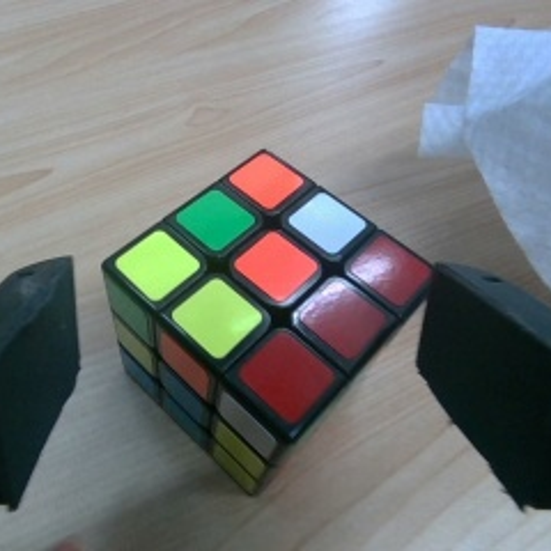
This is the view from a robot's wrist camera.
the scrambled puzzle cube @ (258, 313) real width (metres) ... 0.05
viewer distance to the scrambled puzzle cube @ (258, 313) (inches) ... 4
